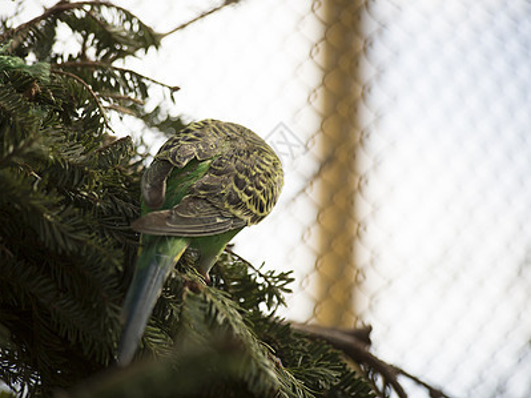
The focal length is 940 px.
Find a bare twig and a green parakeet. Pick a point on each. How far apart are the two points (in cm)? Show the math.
Bare twig: pixel (112, 67), depth ≈ 55.9 cm
Green parakeet: pixel (196, 208), depth ≈ 52.4 cm
Difference in the image plane ≈ 9.8 cm
Depth difference = 55.9 - 52.4 = 3.5 cm
Straight-line distance = sqrt(difference in the image plane^2 + depth difference^2) = sqrt(9.8^2 + 3.5^2) = 10.4 cm
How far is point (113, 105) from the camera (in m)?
0.546
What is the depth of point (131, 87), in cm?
56.9
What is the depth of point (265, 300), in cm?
54.9
